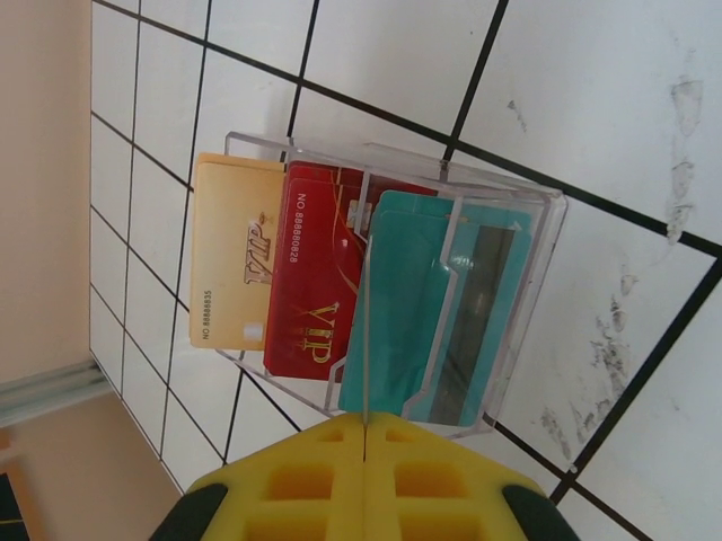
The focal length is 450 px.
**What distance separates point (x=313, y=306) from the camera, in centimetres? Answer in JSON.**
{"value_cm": 17.9}

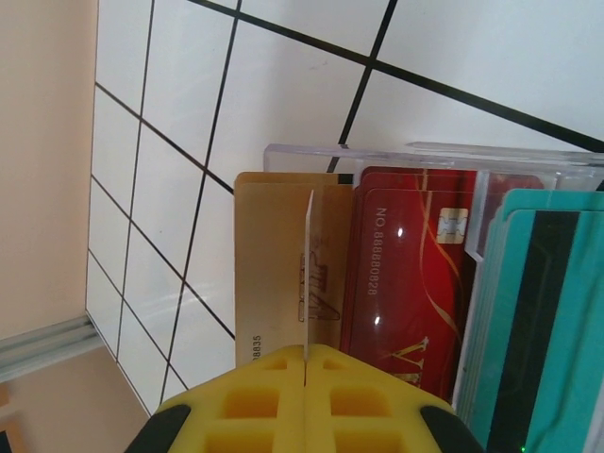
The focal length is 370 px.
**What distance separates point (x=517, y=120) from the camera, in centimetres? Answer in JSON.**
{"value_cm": 12.8}

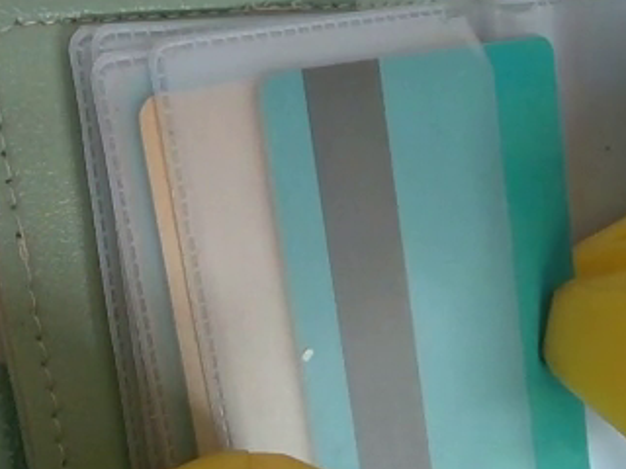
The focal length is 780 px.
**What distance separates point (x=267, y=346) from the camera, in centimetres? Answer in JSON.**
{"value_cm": 9.7}

